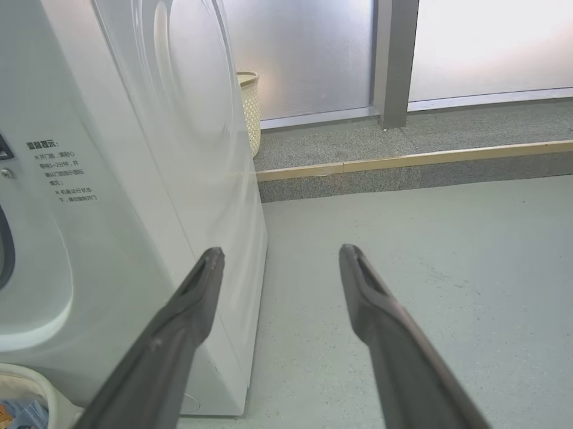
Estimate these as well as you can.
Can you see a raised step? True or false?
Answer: True
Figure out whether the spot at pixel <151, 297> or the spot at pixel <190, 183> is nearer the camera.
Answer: spot at pixel <151, 297>
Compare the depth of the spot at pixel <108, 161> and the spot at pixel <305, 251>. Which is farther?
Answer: spot at pixel <305, 251>
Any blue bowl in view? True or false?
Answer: False
